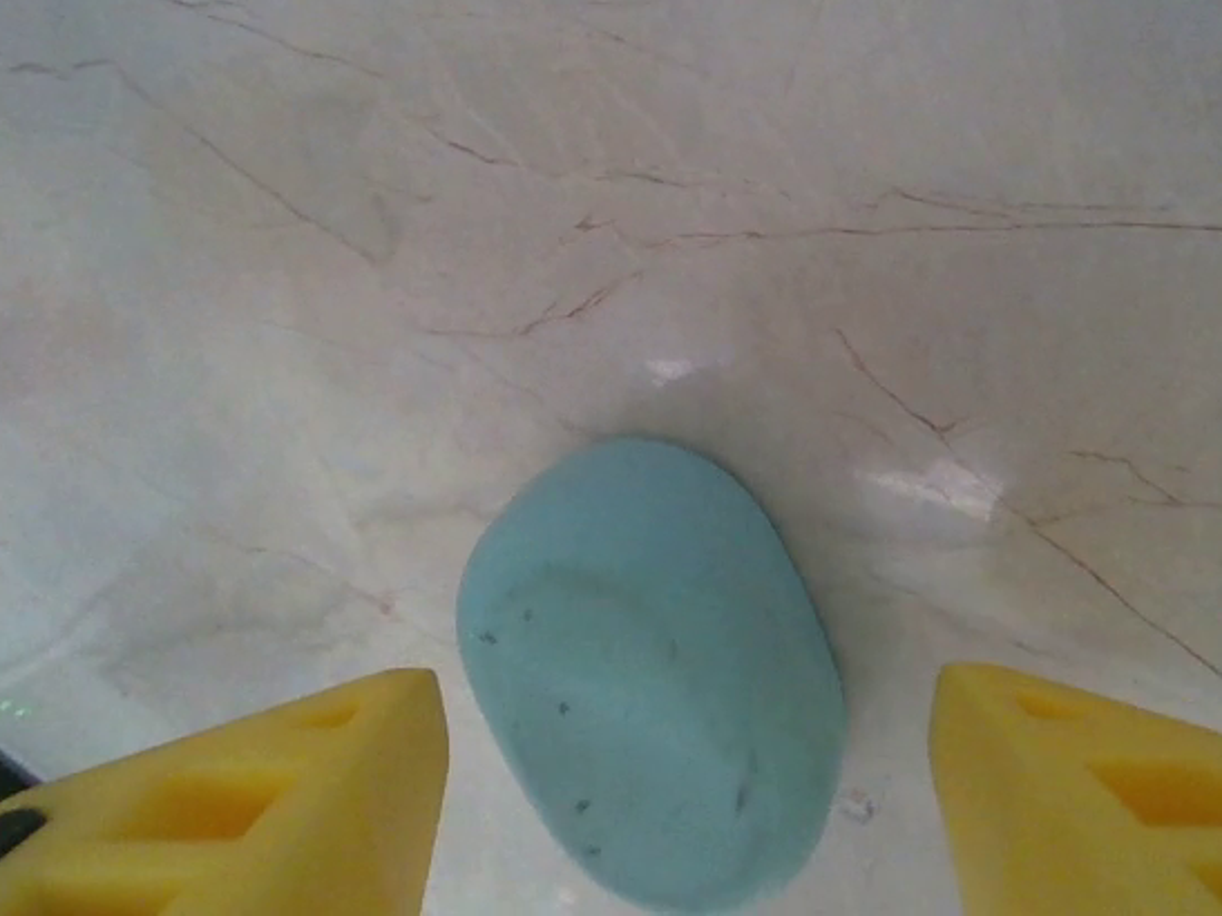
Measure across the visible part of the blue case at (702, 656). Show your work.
Physical size ≈ 4.2 cm
Edge pixels: (505, 755), (811, 602)
Size in pixels = √((811 − 505)² + (755 − 602)²) = 342 px
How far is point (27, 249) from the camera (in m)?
0.172
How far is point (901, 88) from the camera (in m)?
0.088
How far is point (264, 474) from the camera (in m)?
0.162
